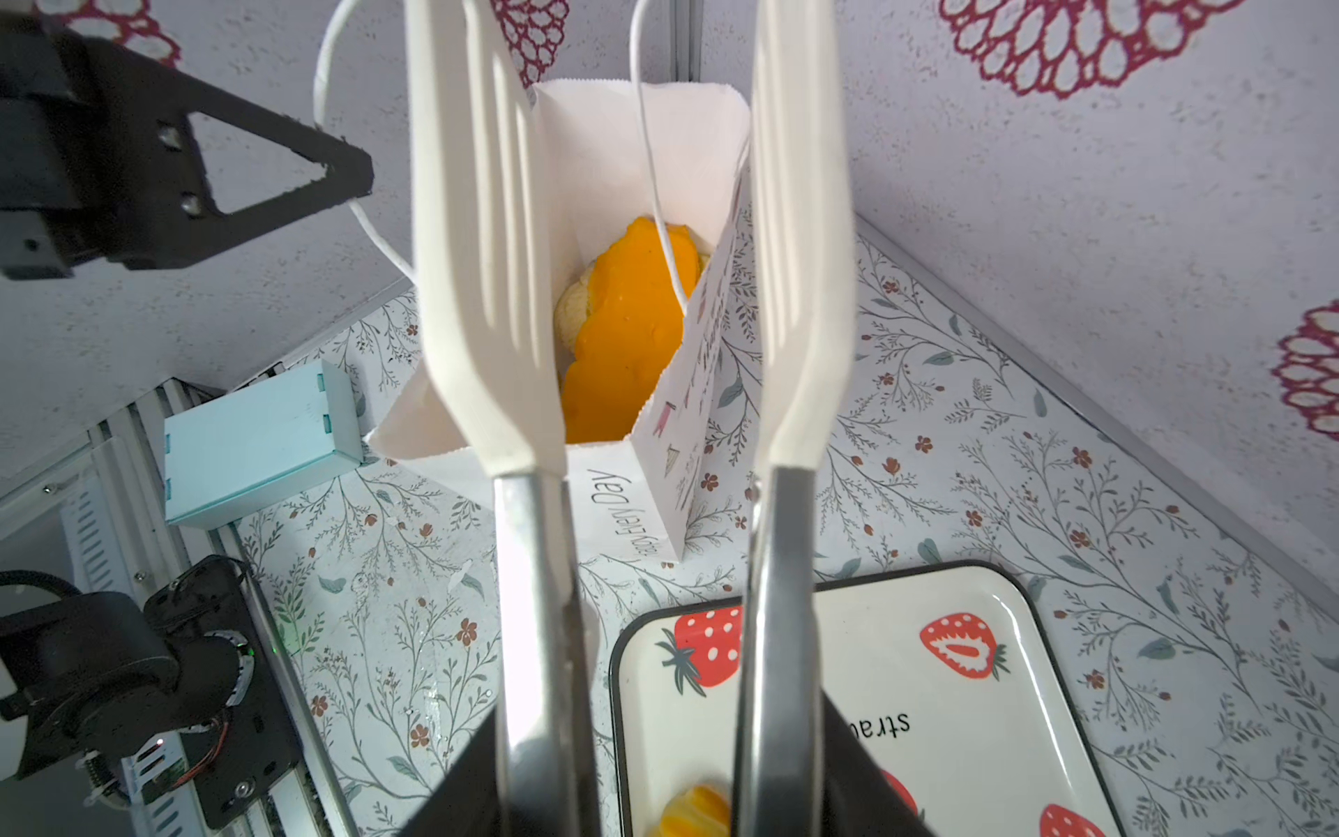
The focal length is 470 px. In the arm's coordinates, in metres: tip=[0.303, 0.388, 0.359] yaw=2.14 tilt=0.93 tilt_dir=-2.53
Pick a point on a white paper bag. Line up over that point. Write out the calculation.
White paper bag: pixel (630, 478)
Going straight down, the gripper lands at: (685, 661)
Gap right in the image ≈ -0.021 m
Gap up in the image ≈ 0.074 m
Image right, in the arm's axes = (cos(yaw), sin(yaw)) = (cos(2.14), sin(2.14)) = (-0.539, 0.842)
Image up, in the arm's axes = (-sin(yaw), cos(yaw)) = (-0.842, -0.539)
Move = gap right · image right + gap up · image up = -0.021 · (-0.539, 0.842) + 0.074 · (-0.842, -0.539) = (-0.051, -0.058) m
Goal = tip + move = (0.303, 0.388) + (-0.051, -0.058) = (0.252, 0.330) m
Length of the move = √((-0.051)² + (-0.058)²) = 0.077 m
Lined up before moving (within 0.02 m)? 0.077 ≥ 0.02, so no
